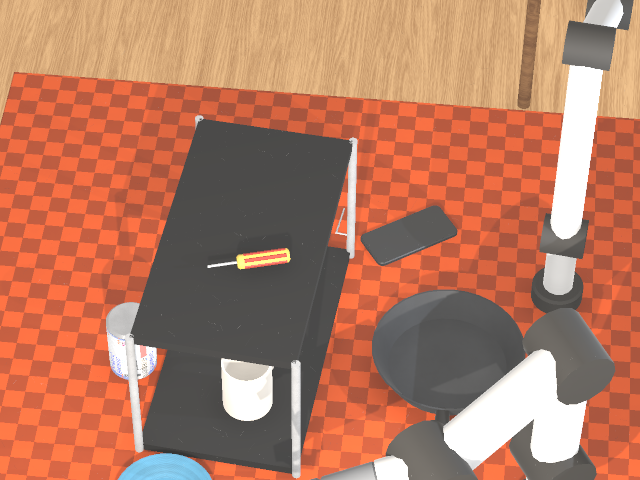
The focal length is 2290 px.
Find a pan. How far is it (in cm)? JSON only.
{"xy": [445, 349], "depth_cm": 362.0}
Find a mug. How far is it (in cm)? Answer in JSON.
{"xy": [246, 389], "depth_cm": 345.3}
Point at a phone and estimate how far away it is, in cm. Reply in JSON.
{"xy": [408, 235], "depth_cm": 377.0}
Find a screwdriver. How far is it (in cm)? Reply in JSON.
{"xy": [259, 259], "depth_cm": 336.0}
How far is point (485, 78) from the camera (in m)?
5.06
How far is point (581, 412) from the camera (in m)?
3.18
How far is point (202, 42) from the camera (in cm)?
513.2
